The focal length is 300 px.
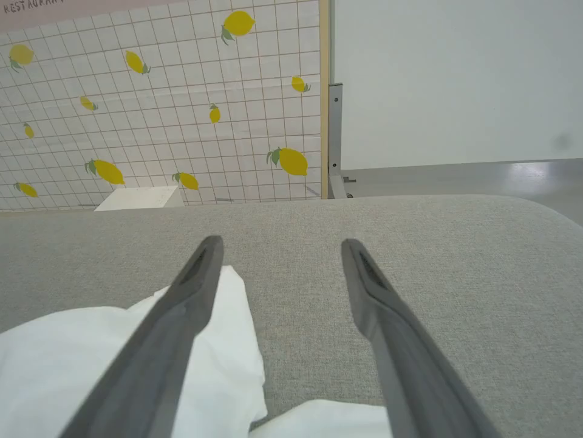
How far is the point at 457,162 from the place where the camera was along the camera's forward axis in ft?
3.47

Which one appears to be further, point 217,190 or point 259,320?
point 217,190

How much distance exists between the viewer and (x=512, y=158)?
104.2 centimetres

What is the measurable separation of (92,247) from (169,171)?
2.058ft

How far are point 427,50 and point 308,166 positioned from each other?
471 millimetres

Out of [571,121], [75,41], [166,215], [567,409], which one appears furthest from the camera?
[571,121]

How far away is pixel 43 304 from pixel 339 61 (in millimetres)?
912

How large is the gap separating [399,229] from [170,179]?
79.0 cm

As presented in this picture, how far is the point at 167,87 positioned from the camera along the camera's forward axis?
767 millimetres

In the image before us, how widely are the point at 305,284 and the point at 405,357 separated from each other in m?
0.21

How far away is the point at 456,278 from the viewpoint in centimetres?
28.1

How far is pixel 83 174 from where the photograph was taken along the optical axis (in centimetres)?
93.1

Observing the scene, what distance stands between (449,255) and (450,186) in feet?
3.01

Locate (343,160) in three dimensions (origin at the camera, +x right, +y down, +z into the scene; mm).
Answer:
(181, -207, 1070)

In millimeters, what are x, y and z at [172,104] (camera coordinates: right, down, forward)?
(-328, -315, 794)

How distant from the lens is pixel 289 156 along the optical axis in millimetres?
868

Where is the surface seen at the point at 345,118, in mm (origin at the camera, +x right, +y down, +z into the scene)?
(173, -325, 984)

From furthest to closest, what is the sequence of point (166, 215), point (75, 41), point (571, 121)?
point (571, 121)
point (75, 41)
point (166, 215)

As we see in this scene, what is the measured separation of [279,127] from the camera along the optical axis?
32.25 inches

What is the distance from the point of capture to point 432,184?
111.2 cm

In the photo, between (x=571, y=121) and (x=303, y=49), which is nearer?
(x=303, y=49)

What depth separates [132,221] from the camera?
15.08 inches

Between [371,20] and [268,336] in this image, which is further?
[371,20]
